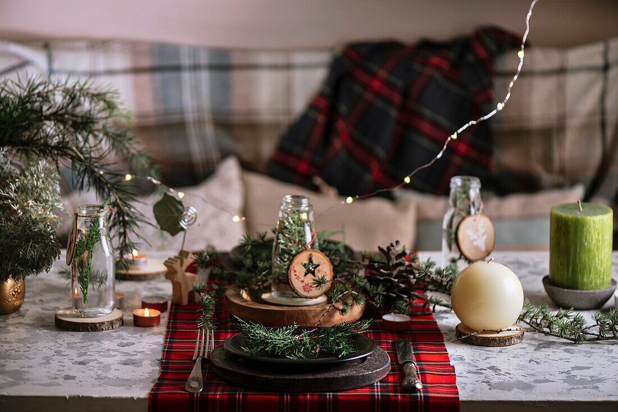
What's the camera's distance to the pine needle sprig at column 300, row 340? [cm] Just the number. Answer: 131.0
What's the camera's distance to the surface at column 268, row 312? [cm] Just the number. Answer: 141.9
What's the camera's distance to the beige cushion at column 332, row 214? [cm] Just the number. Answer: 270.7
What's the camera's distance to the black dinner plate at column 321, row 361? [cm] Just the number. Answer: 123.6
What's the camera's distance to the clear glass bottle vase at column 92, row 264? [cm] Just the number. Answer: 143.7
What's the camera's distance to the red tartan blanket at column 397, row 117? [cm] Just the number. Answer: 294.1
